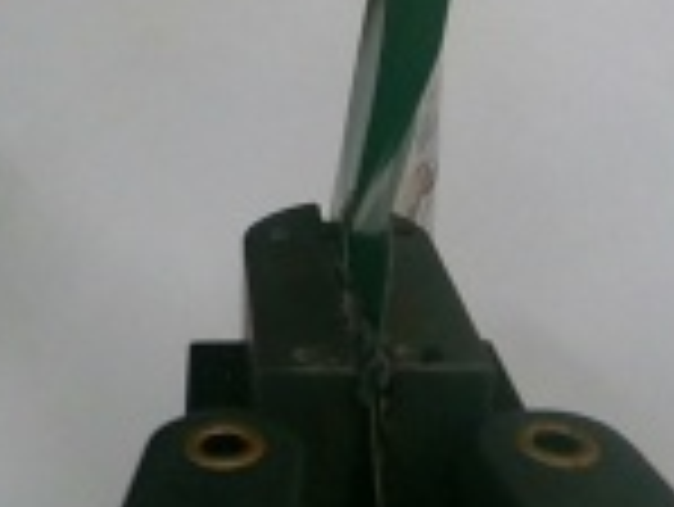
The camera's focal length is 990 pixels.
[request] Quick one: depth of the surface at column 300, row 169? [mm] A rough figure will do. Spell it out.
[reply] Three hundred forty-nine millimetres
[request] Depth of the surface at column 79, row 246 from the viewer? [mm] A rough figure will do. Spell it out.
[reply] Three hundred thirty millimetres
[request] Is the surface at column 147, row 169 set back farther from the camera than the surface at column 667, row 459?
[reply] Yep
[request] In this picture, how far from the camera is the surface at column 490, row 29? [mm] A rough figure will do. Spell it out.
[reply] Three hundred ninety-one millimetres
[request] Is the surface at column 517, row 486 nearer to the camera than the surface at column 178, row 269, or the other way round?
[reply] The surface at column 517, row 486
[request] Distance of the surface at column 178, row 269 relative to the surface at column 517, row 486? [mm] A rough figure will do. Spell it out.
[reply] Two hundred sixty-four millimetres
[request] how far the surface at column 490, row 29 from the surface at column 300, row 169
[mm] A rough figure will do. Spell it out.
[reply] One hundred two millimetres
